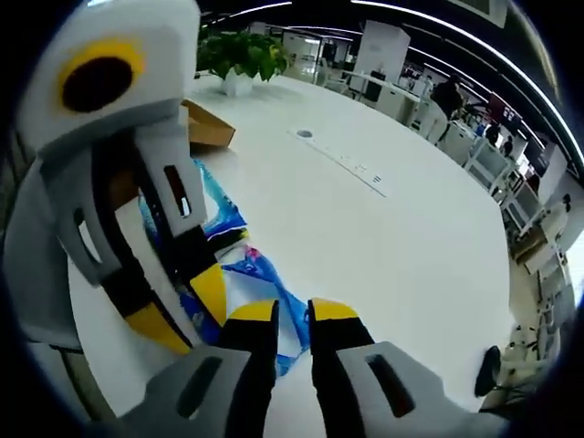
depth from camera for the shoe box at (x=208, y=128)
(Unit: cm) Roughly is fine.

29

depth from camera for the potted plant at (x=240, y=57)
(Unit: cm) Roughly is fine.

50

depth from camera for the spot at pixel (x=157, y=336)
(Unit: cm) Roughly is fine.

7

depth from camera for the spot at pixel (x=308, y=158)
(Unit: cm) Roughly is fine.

38

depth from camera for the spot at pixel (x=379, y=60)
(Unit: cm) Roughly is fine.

347

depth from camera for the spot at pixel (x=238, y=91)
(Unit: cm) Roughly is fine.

64

